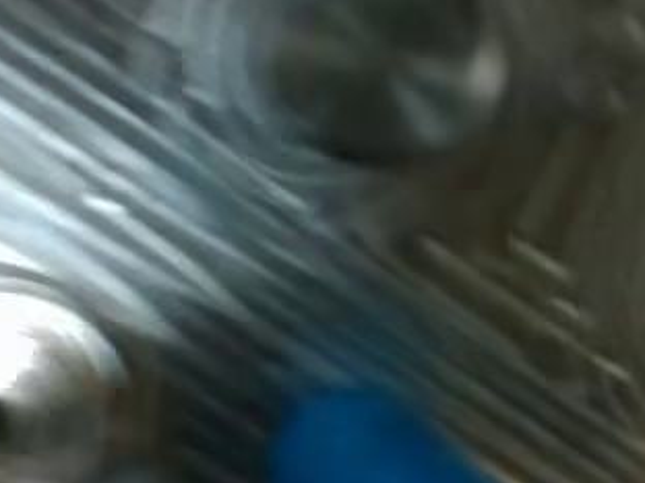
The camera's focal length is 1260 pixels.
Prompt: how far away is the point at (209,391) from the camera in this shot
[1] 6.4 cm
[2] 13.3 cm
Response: 2

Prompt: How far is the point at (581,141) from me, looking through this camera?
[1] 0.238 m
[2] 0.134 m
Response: 2

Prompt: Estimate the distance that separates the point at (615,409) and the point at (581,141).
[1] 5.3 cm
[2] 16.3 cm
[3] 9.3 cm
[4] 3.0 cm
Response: 4

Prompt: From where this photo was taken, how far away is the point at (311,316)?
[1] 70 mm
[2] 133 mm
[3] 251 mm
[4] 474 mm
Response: 2

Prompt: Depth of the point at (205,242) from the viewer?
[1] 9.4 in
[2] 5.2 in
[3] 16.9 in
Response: 2

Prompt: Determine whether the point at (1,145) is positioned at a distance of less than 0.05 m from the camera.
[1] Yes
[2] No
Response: 2

